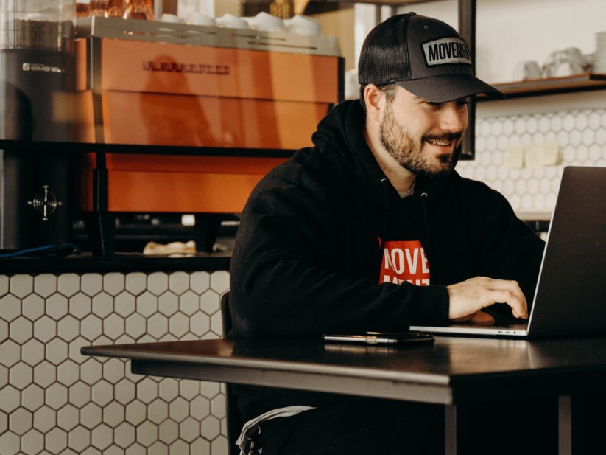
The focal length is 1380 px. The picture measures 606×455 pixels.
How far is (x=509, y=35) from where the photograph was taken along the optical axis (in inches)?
177

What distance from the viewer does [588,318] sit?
181 cm

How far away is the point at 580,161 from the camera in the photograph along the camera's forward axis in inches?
166

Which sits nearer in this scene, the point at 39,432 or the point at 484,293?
the point at 484,293

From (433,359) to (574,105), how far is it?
290 cm

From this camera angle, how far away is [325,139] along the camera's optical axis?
2.32 metres

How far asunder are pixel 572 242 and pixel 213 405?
1433 mm

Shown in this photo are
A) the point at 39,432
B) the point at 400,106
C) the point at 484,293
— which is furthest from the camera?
the point at 39,432

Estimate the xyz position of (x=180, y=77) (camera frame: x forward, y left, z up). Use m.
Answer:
(3.03, 0.27, 0.33)

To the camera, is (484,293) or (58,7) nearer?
(484,293)

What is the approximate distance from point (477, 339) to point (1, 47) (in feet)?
4.79

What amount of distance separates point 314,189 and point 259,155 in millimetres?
932

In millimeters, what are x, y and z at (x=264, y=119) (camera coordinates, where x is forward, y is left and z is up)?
(3125, 86, 243)

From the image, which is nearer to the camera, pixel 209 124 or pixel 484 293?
pixel 484 293

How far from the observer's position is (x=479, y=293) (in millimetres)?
1926

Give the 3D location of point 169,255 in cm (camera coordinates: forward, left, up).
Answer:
(301, 29, -6)

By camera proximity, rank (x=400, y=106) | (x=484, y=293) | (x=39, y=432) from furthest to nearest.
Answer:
(x=39, y=432), (x=400, y=106), (x=484, y=293)

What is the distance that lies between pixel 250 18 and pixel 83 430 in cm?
100

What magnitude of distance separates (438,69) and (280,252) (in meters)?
0.48

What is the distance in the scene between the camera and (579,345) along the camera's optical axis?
5.49ft

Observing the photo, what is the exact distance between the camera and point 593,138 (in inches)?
165

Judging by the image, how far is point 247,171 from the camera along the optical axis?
123 inches

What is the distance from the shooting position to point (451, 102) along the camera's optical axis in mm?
2277
